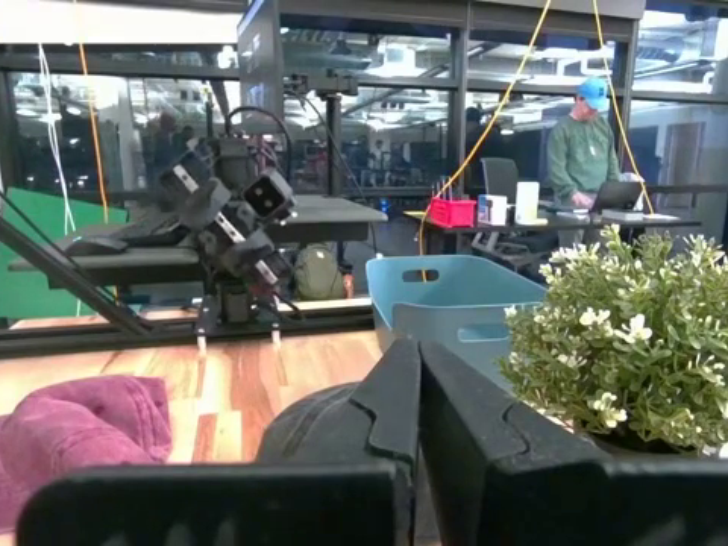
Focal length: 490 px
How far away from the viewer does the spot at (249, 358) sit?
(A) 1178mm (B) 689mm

B

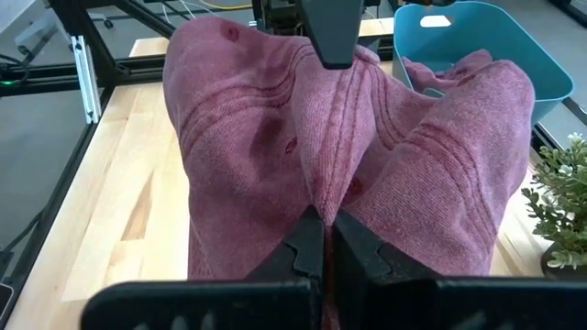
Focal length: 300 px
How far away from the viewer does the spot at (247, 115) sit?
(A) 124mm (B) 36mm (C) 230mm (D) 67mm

A

